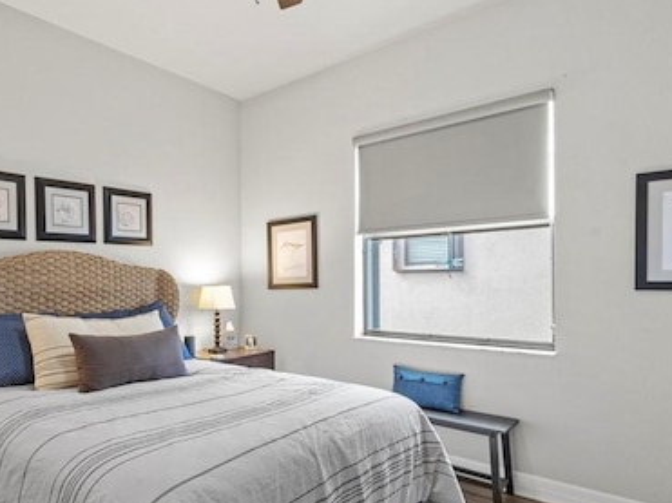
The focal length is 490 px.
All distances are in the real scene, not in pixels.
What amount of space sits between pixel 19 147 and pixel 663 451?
398cm

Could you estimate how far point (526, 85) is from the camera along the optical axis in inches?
126

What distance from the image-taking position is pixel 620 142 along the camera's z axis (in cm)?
294

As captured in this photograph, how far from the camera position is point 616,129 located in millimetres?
2947

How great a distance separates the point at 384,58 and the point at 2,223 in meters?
2.83

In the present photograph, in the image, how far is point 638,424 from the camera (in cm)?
280

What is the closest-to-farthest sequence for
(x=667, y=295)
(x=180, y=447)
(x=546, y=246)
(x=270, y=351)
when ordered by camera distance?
1. (x=180, y=447)
2. (x=667, y=295)
3. (x=546, y=246)
4. (x=270, y=351)

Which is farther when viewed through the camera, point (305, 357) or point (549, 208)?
point (305, 357)

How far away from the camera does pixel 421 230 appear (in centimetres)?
356

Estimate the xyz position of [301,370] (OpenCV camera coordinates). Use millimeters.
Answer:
(-312, 997, 3998)

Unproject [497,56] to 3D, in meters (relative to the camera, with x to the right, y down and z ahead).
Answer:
(0.93, -1.16, 3.32)

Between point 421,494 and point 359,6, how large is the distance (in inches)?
109

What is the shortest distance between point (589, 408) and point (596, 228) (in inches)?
38.8

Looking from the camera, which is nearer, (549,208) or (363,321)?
(549,208)

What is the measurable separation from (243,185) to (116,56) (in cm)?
150

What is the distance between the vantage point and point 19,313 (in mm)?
2529

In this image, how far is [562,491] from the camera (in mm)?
2930

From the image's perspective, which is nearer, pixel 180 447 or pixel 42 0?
pixel 180 447

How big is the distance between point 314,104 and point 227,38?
906 mm

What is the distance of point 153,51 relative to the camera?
353 centimetres

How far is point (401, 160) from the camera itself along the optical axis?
144 inches

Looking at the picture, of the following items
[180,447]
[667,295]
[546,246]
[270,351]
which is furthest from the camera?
[270,351]

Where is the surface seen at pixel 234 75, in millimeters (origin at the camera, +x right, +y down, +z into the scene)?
(-862, -1427, 4026)
